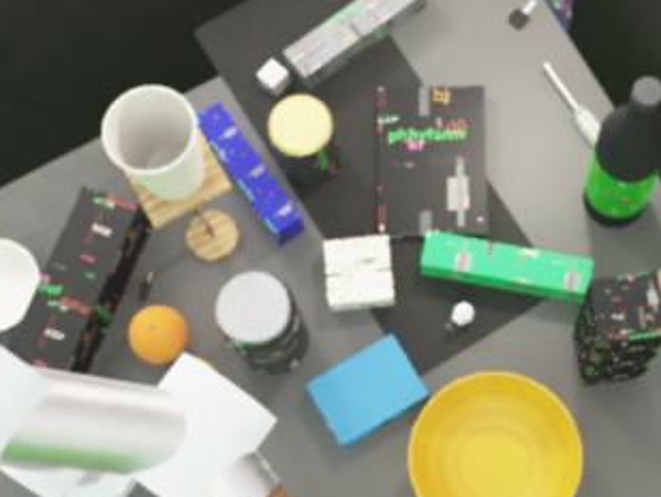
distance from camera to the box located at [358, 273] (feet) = 5
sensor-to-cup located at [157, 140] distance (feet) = 4
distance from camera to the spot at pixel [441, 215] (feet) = 5
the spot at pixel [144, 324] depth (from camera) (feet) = 5
